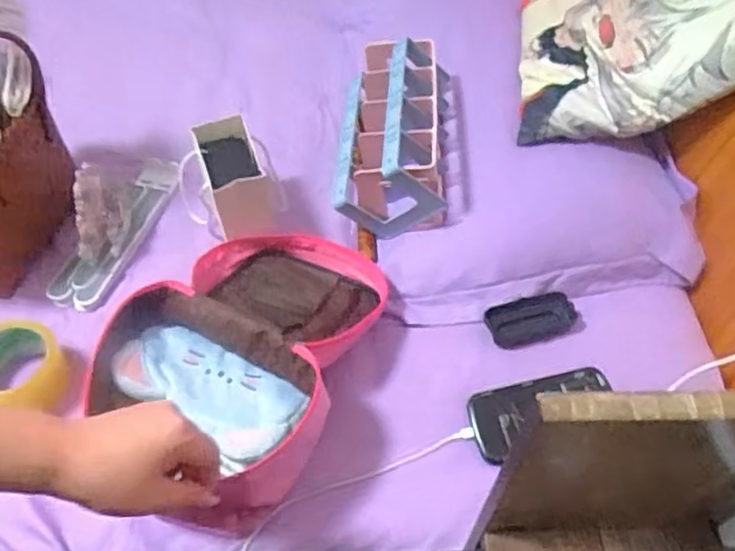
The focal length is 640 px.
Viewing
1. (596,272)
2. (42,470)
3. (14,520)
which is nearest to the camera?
(42,470)

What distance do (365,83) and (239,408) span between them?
505mm

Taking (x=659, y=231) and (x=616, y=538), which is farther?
(x=659, y=231)

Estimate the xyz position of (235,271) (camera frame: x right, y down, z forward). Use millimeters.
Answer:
(-175, -7, 871)

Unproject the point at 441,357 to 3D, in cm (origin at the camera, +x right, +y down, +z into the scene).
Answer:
(9.2, 10.0, 79.7)

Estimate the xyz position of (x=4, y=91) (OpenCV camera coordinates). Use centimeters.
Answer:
(-42.9, -21.8, 76.8)

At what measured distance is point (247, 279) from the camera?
86.5 cm

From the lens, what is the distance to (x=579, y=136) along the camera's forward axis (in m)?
0.863

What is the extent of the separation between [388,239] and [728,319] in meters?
0.448

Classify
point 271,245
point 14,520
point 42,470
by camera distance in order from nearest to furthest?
1. point 42,470
2. point 14,520
3. point 271,245

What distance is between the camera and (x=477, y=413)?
74.6cm

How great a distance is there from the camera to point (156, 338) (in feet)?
2.413

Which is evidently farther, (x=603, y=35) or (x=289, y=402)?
(x=603, y=35)

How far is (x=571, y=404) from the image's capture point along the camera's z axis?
0.322 metres

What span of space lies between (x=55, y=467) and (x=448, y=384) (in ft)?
1.482

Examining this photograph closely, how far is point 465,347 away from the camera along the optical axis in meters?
0.799

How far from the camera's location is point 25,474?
0.422 m

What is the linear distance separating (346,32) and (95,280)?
2.326 feet

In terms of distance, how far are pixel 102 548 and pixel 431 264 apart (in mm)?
485

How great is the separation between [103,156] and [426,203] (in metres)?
0.530

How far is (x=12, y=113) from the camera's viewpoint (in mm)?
785

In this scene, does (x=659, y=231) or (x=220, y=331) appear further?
(x=659, y=231)

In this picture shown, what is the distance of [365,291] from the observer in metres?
0.843
